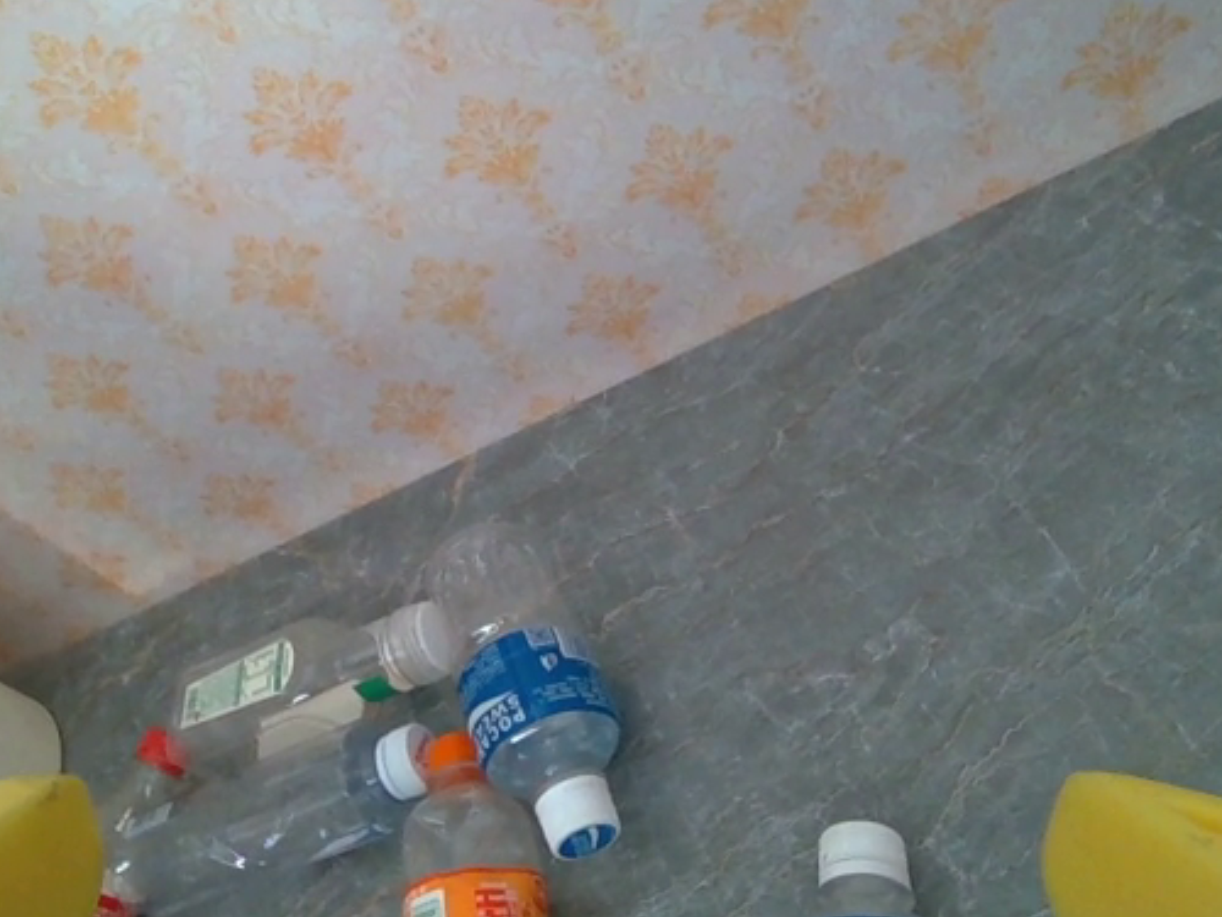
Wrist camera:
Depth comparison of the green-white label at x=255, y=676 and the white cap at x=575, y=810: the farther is the green-white label.
